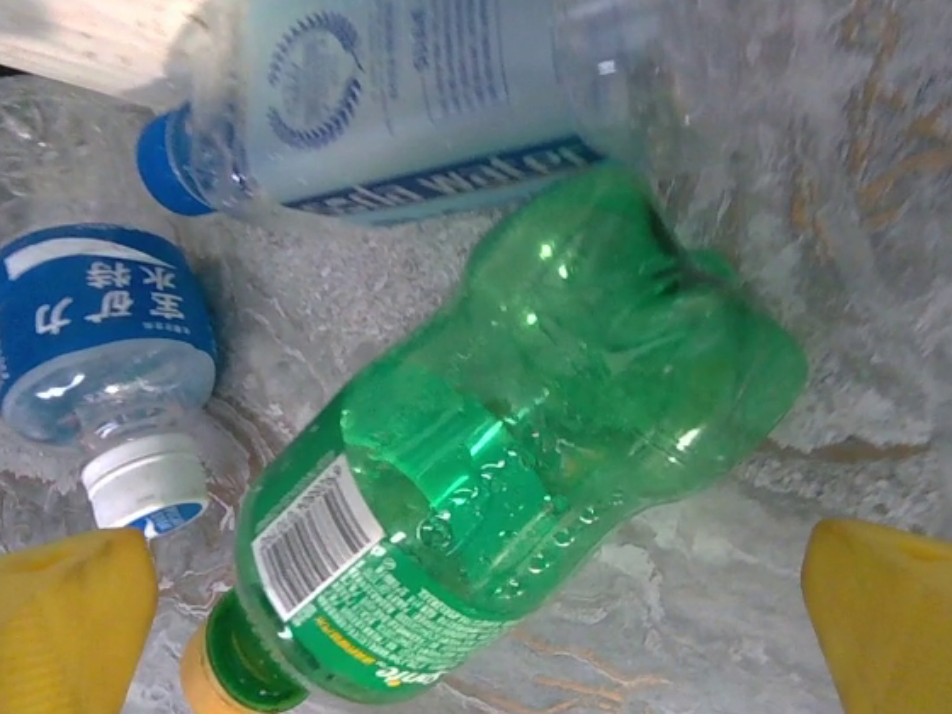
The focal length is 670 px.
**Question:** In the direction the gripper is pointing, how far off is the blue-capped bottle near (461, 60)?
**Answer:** 5.8 cm.

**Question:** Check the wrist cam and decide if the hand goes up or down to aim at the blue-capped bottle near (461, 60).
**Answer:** Up.

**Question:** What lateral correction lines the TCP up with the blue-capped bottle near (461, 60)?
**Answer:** 0.3 cm left.

